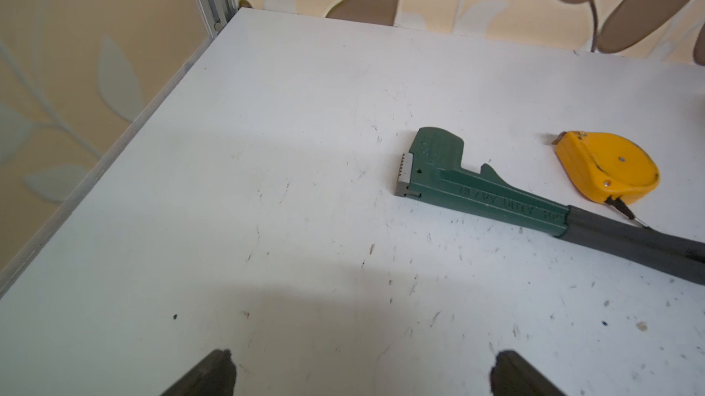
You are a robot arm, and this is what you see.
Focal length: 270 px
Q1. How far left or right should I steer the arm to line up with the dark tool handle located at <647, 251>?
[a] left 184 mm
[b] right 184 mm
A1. [b]

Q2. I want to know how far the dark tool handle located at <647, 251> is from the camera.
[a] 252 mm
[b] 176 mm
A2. [b]

